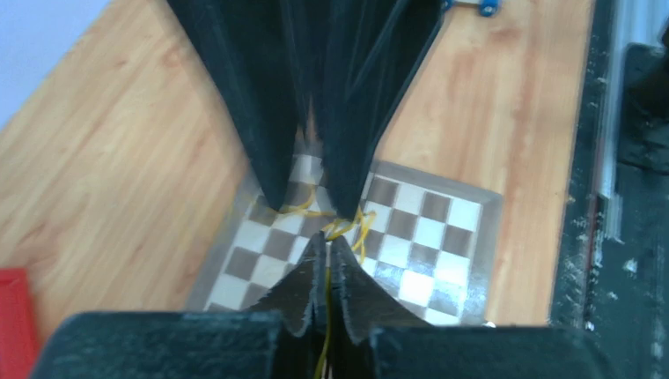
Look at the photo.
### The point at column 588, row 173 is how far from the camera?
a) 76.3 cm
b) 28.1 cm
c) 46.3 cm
c

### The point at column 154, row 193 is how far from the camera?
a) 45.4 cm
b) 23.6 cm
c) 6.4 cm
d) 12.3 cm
a

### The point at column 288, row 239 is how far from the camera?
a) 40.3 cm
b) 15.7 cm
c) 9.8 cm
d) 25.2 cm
a

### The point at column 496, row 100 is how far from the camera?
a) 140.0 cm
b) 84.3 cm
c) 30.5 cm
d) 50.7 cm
d

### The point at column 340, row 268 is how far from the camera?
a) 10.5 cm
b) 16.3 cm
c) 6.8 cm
a

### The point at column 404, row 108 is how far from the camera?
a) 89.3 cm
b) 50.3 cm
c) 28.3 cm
b

